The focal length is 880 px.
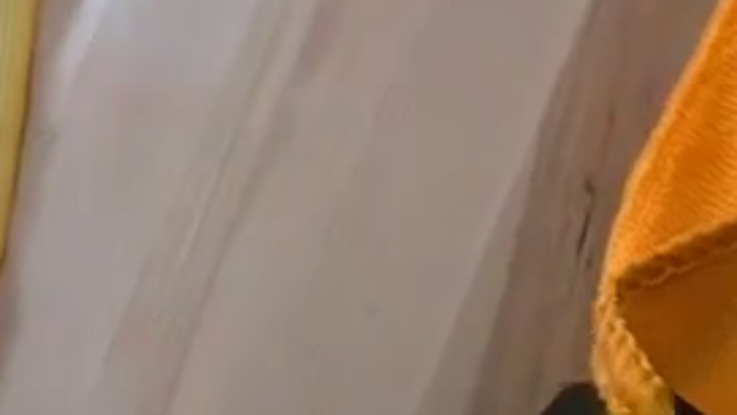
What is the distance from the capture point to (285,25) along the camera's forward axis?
0.254m

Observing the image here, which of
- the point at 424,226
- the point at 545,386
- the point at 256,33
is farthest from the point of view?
the point at 256,33

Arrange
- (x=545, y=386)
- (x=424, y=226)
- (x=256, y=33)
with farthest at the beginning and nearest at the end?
(x=256, y=33) → (x=424, y=226) → (x=545, y=386)

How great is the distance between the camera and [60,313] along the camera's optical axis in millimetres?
264

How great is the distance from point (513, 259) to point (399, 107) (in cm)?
5.1

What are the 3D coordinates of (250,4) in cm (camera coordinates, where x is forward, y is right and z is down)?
(26.0, -3.1, -5.6)

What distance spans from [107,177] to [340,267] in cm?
7.7

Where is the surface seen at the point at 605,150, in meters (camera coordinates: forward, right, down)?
(0.211, 0.058, -0.014)

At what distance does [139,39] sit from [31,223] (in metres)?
0.061

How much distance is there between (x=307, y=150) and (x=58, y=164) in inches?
3.05

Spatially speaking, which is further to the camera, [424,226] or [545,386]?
[424,226]

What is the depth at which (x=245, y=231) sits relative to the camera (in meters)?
0.246

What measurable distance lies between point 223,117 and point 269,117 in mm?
14

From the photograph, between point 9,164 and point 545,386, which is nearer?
point 545,386

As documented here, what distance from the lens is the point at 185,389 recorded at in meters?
0.244

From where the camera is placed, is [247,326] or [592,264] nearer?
[592,264]

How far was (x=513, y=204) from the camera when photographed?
0.218 m

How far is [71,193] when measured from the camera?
271mm

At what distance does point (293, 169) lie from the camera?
24.4 cm

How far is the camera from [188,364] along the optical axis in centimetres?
24.5

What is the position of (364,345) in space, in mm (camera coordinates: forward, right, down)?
(226, 0, 35)

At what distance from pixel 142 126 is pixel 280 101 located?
4.3 centimetres

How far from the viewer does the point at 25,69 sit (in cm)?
28.2
